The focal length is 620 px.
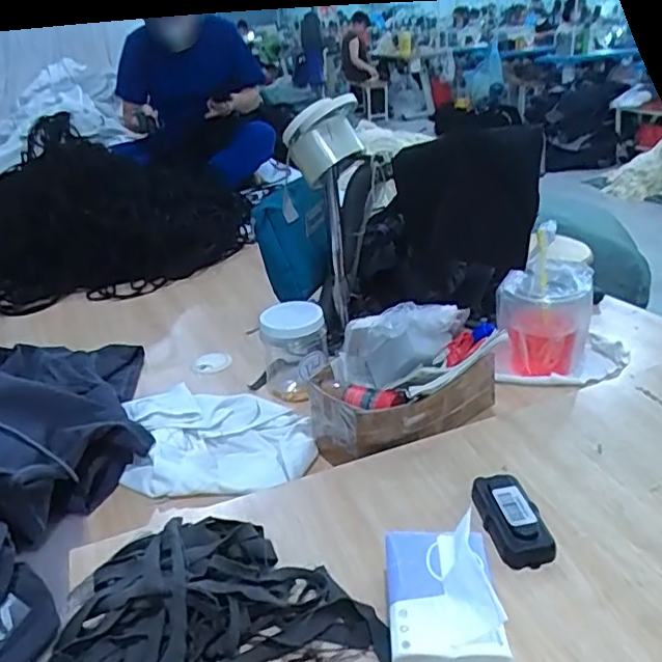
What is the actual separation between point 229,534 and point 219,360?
0.495 meters

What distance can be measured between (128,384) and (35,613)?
459mm

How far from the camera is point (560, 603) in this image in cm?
53.4

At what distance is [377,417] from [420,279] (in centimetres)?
40.1

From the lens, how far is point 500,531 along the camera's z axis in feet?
1.926

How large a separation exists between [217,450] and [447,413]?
0.986 feet

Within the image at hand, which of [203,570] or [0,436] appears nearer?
[203,570]

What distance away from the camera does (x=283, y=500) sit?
66.6 centimetres

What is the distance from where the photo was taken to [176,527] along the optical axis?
0.564m

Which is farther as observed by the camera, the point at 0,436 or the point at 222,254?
the point at 222,254

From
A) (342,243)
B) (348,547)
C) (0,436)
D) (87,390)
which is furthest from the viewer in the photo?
(342,243)

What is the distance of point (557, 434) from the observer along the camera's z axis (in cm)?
72.9

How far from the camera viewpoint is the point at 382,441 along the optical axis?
0.728 m

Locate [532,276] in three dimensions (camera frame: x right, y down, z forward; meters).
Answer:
(0.274, -0.074, 0.845)

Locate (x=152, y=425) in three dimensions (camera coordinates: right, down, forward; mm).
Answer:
(-238, 126, 827)

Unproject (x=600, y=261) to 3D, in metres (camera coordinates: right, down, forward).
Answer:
(0.989, -0.254, 2.285)

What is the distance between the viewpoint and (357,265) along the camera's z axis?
3.401 feet

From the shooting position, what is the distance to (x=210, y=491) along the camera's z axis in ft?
2.422

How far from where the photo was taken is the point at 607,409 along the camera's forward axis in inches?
29.77

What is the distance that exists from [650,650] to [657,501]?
17.7 cm

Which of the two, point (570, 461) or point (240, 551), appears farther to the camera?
point (570, 461)

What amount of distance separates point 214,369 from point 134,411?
17.7 centimetres

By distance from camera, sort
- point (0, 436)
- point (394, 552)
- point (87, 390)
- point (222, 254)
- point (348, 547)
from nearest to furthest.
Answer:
point (394, 552) < point (348, 547) < point (0, 436) < point (87, 390) < point (222, 254)
